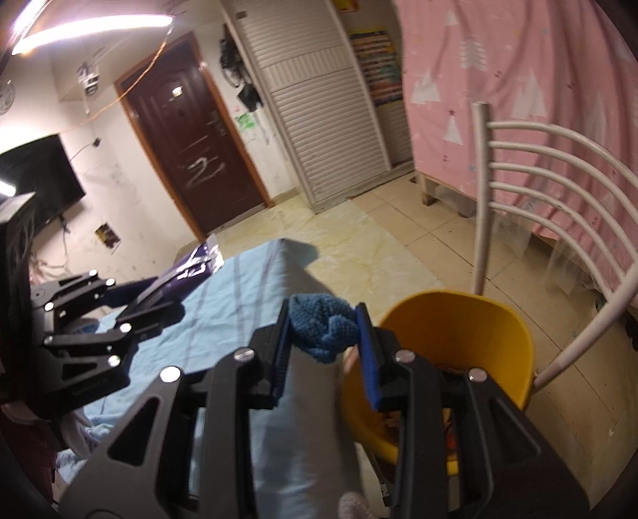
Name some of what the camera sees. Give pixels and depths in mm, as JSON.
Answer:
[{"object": "yellow bin", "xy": [478, 319], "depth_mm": 291}, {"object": "blue cloth wad", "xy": [321, 327], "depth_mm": 101}]

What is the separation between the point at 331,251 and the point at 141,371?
4.545 feet

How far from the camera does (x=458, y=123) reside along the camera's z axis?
3.086 ft

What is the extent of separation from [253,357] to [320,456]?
12.5 cm

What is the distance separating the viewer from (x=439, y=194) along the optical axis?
58.39 inches

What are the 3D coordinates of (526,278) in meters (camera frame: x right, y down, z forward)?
(0.962, 0.124, 0.857)

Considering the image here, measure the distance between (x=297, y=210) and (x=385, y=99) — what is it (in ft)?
4.127

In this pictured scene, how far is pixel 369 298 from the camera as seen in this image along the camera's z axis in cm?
117.0

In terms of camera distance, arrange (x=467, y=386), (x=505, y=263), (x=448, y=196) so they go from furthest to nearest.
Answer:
(x=448, y=196) > (x=505, y=263) > (x=467, y=386)

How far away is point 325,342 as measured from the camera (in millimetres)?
97

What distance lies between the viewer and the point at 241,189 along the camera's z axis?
233.7cm

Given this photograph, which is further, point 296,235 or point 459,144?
point 296,235

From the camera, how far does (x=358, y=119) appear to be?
66.75 inches

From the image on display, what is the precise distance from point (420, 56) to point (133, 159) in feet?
8.235

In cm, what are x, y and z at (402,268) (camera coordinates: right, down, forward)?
(41.6, 8.6, 124.5)

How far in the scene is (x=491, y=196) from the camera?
0.354m

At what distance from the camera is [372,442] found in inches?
7.61

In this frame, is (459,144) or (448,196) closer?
(459,144)
